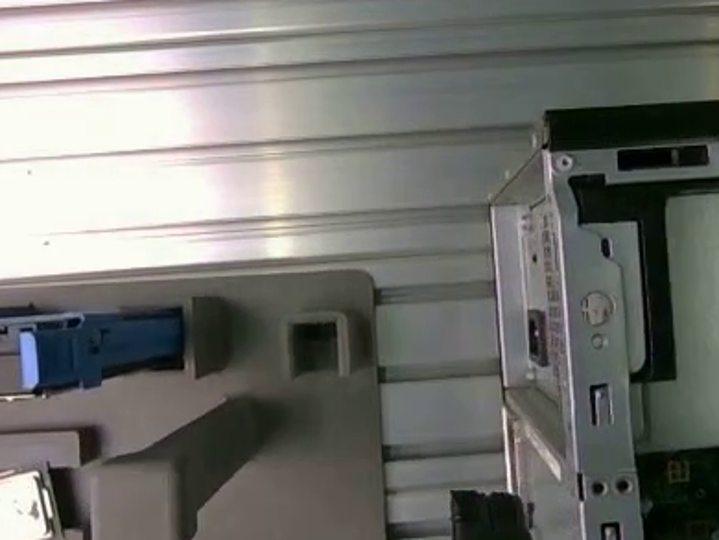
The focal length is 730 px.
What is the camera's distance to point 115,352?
0.890 feet

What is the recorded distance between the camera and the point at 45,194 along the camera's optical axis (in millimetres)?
391

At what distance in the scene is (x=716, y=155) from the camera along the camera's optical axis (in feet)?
0.654

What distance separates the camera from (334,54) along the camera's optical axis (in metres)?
0.380

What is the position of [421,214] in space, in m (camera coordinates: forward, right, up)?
(0.375, 0.032, 0.029)

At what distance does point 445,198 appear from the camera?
1.226 ft

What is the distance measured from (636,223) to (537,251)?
12.4 cm

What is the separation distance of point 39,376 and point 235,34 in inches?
8.97

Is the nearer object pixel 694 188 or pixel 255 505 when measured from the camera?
pixel 694 188

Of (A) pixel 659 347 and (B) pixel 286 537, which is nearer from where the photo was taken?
(A) pixel 659 347

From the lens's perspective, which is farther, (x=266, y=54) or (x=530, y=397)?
(x=266, y=54)

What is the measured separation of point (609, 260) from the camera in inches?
7.76

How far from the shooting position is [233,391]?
1.229 ft

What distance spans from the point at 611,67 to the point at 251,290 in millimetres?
219

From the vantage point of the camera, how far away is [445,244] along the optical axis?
1.225ft

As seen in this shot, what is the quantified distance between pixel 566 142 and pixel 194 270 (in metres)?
0.234

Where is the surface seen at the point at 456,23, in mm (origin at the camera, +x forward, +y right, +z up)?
(375, 51, 130)

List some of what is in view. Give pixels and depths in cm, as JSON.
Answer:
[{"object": "grey holder block", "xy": [321, 496], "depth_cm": 37.1}]
